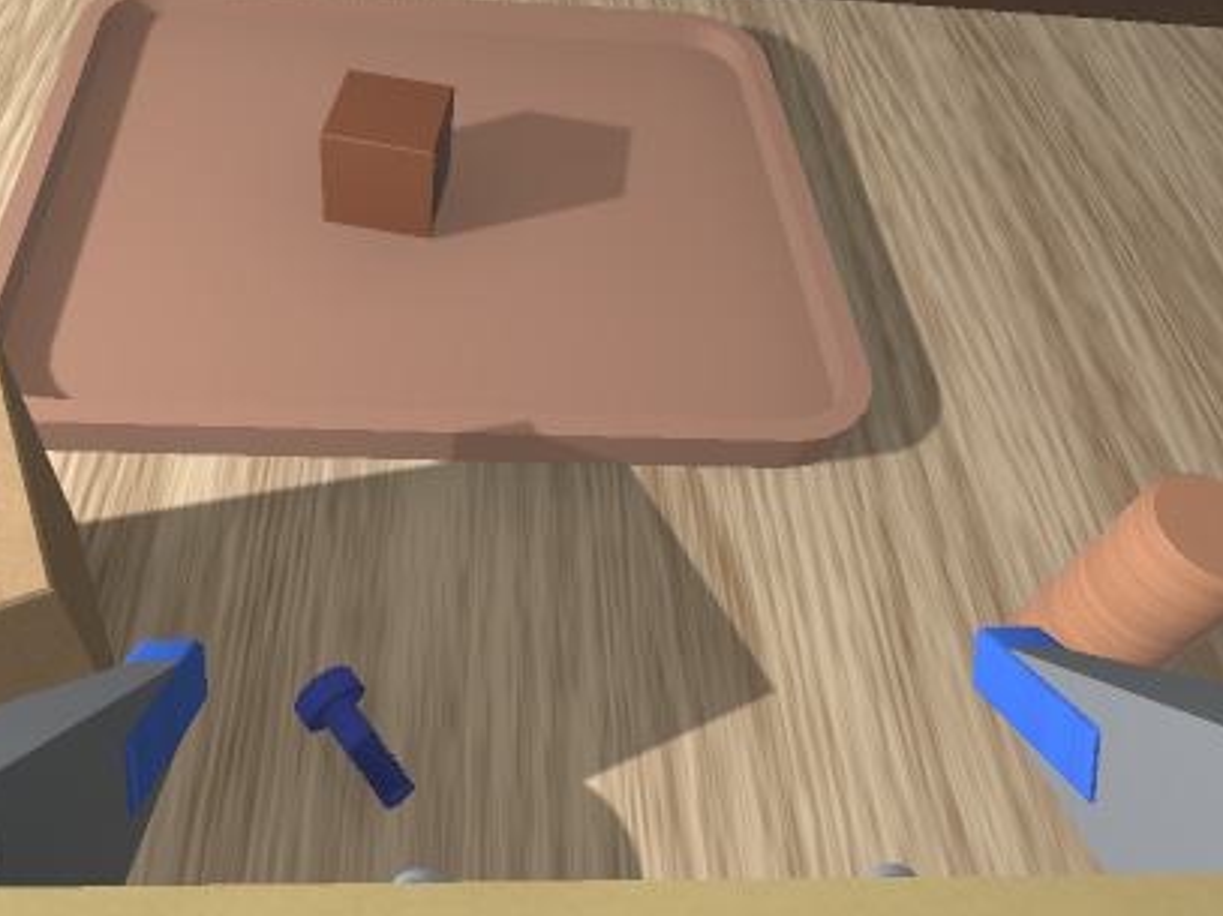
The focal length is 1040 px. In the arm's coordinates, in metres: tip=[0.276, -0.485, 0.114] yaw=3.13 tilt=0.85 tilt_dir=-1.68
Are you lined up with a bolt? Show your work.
Bolt: pixel (353, 731)
Spot straight below the gripper: (508, 874)
Offset right in the image ≈ -0.034 m
Offset up in the image ≈ 0.026 m
Image right, in the arm's axes = (cos(yaw), sin(yaw)) = (cos(3.13), sin(3.13)) = (-1.000, 0.012)
Image up, in the arm's axes = (-sin(yaw), cos(yaw)) = (-0.012, -1.000)
Move = offset right × image right + offset up × image up = -0.034 × (-1.000, 0.012) + 0.026 × (-0.012, -1.000) = (0.034, -0.026) m
Target = tip + move = (0.276, -0.485) + (0.034, -0.026) = (0.310, -0.511) m
Distance to move = √(0.034² + (-0.026)²) = 0.043 m
Lined up (within 0.02 m)? 0.043 ≥ 0.02, so no
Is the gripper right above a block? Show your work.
Block: pixel (386, 154)
Spot straight below the gripper: (508, 874)
Offset right in the image ≈ -0.037 m
Offset up in the image ≈ 0.192 m
Image right, in the arm's axes = (cos(yaw), sin(yaw)) = (cos(3.13), sin(3.13)) = (-1.000, 0.012)
Image up, in the arm's axes = (-sin(yaw), cos(yaw)) = (-0.012, -1.000)
Move = offset right × image right + offset up × image up = -0.037 × (-1.000, 0.012) + 0.192 × (-0.012, -1.000) = (0.035, -0.192) m
Target = tip + move = (0.276, -0.485) + (0.035, -0.192) = (0.311, -0.677) m
Distance to move = √(0.035² + (-0.192)²) = 0.195 m
Lined up (within 0.02 m)? 0.195 ≥ 0.02, so no
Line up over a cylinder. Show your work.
Cylinder: pixel (1164, 575)
Spot straight below the gripper: (508, 874)
Offset right in the image ≈ 0.127 m
Offset up in the image ≈ 0.043 m
Image right, in the arm's axes = (cos(yaw), sin(yaw)) = (cos(3.13), sin(3.13)) = (-1.000, 0.012)
Image up, in the arm's axes = (-sin(yaw), cos(yaw)) = (-0.012, -1.000)
Move = offset right × image right + offset up × image up = 0.127 × (-1.000, 0.012) + 0.043 × (-0.012, -1.000) = (-0.128, -0.041) m
Target = tip + move = (0.276, -0.485) + (-0.128, -0.041) = (0.148, -0.526) m
Distance to move = √((-0.128)² + (-0.041)²) = 0.134 m
Lined up before the move (within 0.02 m)? 0.134 ≥ 0.02, so no
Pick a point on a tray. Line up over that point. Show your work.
Tray: pixel (524, 283)
Spot straight below the gripper: (508, 874)
Offset right in the image ≈ 0.008 m
Offset up in the image ≈ 0.172 m
Image right, in the arm's axes = (cos(yaw), sin(yaw)) = (cos(3.13), sin(3.13)) = (-1.000, 0.012)
Image up, in the arm's axes = (-sin(yaw), cos(yaw)) = (-0.012, -1.000)
Move = offset right × image right + offset up × image up = 0.008 × (-1.000, 0.012) + 0.172 × (-0.012, -1.000) = (-0.010, -0.172) m
Target = tip + move = (0.276, -0.485) + (-0.010, -0.172) = (0.266, -0.657) m
Distance to move = √((-0.010)² + (-0.172)²) = 0.172 m
Lined up before the move (within 0.02 m)? 0.172 ≥ 0.02, so no
